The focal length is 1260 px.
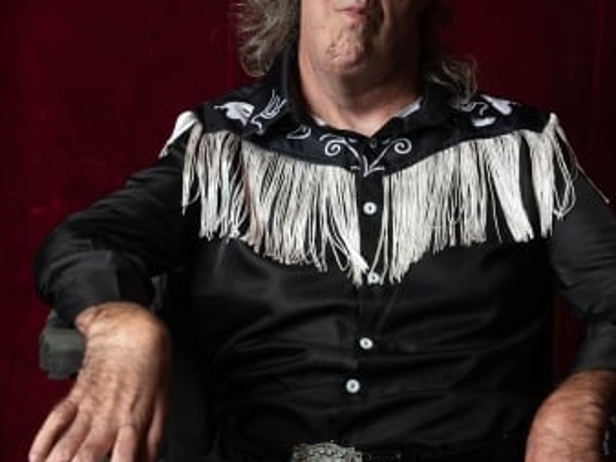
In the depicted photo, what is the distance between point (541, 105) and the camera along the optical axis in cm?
237

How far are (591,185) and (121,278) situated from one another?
2.13 feet

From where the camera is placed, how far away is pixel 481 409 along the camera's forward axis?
163 cm

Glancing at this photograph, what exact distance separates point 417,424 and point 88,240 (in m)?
0.48

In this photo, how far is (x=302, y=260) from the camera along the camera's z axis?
166cm

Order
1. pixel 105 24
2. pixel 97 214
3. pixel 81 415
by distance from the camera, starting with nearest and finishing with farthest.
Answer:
1. pixel 81 415
2. pixel 97 214
3. pixel 105 24

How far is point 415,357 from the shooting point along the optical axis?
163 cm

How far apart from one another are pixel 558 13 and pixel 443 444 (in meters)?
1.04

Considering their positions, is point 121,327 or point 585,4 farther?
point 585,4

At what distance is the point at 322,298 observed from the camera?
1652mm

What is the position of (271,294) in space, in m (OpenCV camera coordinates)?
(-0.05, 0.08, 1.66)

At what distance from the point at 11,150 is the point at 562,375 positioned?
113 centimetres

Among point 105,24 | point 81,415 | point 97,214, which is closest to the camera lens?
point 81,415

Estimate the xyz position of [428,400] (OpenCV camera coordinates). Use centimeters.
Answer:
(16, 22, 162)

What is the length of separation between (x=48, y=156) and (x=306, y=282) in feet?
2.84

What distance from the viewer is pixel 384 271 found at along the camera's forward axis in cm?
166

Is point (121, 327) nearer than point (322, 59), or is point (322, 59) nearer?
point (121, 327)

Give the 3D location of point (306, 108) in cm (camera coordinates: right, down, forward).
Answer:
(0, -17, 177)

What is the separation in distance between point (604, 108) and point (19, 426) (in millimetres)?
1260

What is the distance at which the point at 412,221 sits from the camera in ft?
5.44

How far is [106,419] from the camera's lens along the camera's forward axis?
1307 millimetres

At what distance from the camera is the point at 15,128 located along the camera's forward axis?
2334 mm
